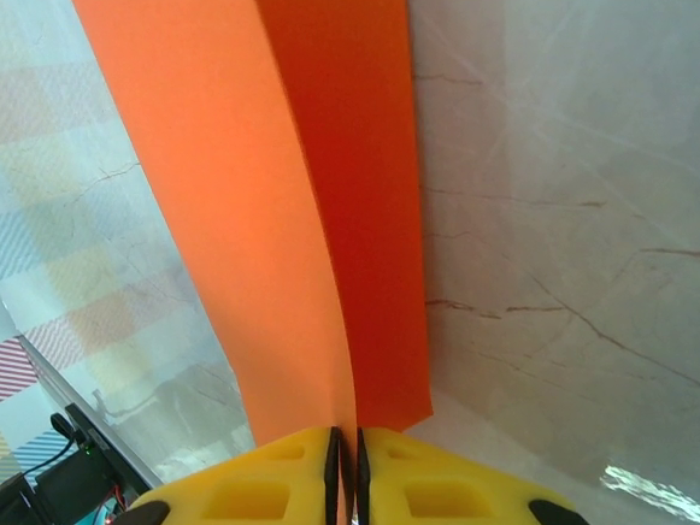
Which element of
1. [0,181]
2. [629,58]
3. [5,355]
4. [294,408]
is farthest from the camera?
[5,355]

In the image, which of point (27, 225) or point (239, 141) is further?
point (27, 225)

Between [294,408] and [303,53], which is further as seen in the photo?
[294,408]

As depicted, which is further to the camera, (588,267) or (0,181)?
(0,181)

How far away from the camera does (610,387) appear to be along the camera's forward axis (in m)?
0.074

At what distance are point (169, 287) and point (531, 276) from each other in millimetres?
147

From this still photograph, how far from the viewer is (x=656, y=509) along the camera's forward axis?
7.8 cm

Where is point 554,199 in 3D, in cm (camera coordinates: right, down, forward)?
(2.9, -0.9, 6.8)

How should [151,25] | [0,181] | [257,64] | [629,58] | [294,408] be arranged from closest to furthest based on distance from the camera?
[629,58], [257,64], [151,25], [294,408], [0,181]

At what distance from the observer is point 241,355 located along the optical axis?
6.02 inches

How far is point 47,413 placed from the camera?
71.4 cm

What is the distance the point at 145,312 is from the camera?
0.217m

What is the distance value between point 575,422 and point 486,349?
0.019 meters

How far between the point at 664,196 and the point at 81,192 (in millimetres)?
222

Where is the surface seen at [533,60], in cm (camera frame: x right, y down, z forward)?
(2.4, -2.7, 6.3)

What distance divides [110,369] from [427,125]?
0.320 meters

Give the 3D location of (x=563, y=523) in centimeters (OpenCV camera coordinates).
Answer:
(2.6, 3.1, 5.6)

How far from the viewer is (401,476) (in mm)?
68

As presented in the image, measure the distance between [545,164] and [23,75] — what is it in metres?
0.223

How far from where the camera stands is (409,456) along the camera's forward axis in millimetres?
75

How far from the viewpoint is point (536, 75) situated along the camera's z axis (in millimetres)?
63

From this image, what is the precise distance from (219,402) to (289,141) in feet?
0.475

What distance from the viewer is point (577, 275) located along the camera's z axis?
0.071 metres
